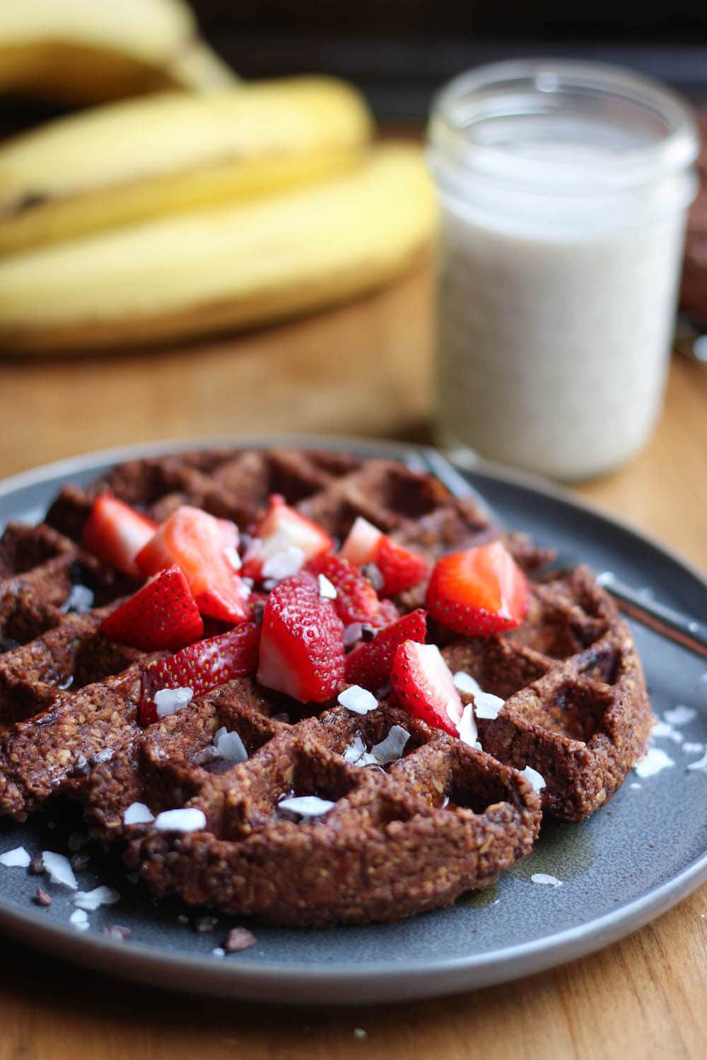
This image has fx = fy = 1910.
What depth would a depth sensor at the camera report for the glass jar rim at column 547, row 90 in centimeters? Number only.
52.4
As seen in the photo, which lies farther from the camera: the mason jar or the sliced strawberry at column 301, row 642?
mason jar
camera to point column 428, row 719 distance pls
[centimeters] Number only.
38.7
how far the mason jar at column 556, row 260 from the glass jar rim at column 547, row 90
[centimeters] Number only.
6.3
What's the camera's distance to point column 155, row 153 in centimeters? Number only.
58.0
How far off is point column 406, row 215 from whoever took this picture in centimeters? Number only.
61.9
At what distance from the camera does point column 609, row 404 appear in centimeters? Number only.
51.4
